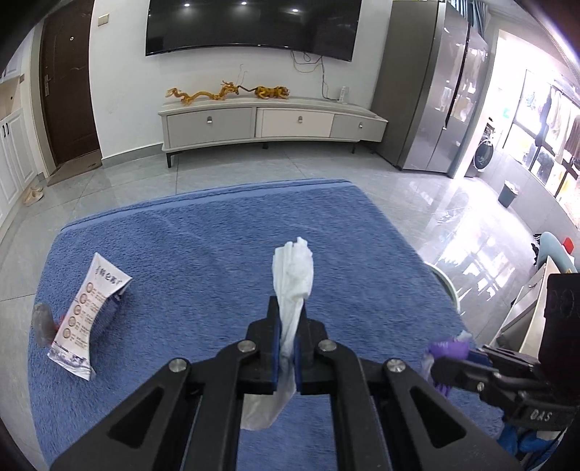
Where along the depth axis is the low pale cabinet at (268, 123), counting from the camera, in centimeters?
Approximately 138.1 centimeters
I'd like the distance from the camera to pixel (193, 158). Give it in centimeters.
Approximately 142.5 centimeters
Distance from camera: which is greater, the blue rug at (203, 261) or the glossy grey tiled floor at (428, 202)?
The glossy grey tiled floor
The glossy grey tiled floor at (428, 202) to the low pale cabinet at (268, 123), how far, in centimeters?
Approximately 133.3 centimeters
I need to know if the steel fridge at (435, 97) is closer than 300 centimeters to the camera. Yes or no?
Yes
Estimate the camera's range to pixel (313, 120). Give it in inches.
Approximately 58.0 inches
